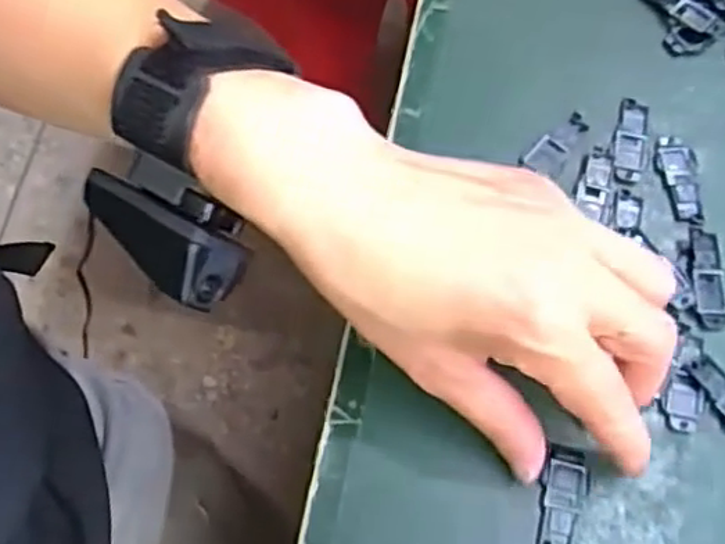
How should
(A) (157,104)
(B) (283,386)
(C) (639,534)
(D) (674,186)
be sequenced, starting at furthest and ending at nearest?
(B) (283,386) → (D) (674,186) → (C) (639,534) → (A) (157,104)

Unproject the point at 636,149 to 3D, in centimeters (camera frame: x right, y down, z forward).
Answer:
(11.8, -5.3, 36.0)

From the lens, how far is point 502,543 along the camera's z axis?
30.1 cm

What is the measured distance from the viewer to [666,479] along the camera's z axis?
311 mm

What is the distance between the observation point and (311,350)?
3.468 feet

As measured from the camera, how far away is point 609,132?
362 mm

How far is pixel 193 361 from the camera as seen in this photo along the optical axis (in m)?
1.039

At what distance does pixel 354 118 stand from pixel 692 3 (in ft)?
0.655

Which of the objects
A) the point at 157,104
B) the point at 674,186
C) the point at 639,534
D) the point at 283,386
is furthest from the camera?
the point at 283,386

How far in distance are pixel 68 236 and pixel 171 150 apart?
905 mm

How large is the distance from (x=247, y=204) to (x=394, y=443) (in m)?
0.110

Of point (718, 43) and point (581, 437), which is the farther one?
point (718, 43)

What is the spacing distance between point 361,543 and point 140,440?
18.4 centimetres

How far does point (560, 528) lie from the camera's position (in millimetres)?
302

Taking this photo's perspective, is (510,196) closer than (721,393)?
Yes

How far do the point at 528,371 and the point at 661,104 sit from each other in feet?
0.561

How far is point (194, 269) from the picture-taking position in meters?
0.290

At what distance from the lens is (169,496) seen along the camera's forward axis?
0.435 meters

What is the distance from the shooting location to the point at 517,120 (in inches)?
14.14

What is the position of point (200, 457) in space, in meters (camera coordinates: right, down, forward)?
(-0.089, 0.102, 0.453)

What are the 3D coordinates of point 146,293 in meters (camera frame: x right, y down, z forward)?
(-0.280, 0.028, 1.061)

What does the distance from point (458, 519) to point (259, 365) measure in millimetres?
761

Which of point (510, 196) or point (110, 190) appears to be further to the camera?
point (110, 190)
